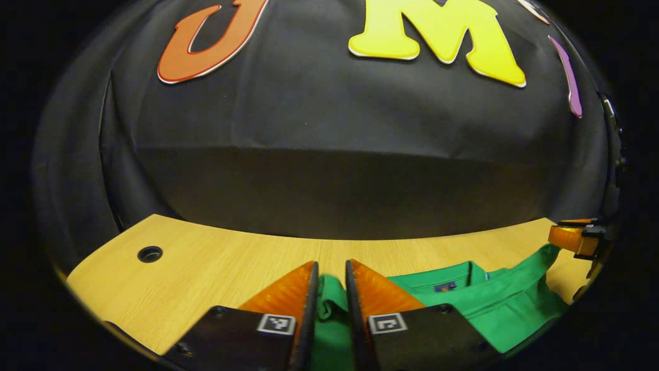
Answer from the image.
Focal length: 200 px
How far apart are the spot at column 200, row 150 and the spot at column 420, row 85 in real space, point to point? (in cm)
35.8

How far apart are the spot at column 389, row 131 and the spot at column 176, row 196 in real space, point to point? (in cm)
41.1

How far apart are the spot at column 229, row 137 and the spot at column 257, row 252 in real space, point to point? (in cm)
20.2

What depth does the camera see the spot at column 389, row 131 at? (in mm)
251

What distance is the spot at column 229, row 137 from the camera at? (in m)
0.272

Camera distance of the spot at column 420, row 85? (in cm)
22.8

